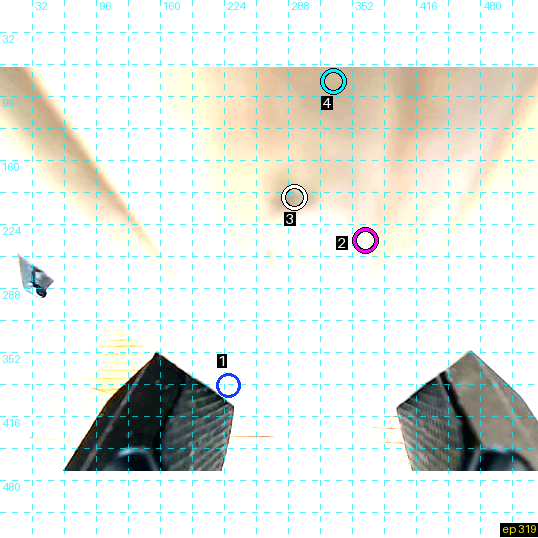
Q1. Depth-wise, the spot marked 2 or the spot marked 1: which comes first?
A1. spot marked 2

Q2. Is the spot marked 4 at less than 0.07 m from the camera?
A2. yes

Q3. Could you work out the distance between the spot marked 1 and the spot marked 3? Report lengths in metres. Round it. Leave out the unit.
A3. 0.05

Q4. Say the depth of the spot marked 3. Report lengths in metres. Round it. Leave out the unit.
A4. 0.04

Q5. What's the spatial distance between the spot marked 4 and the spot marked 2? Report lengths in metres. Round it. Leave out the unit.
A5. 0.02

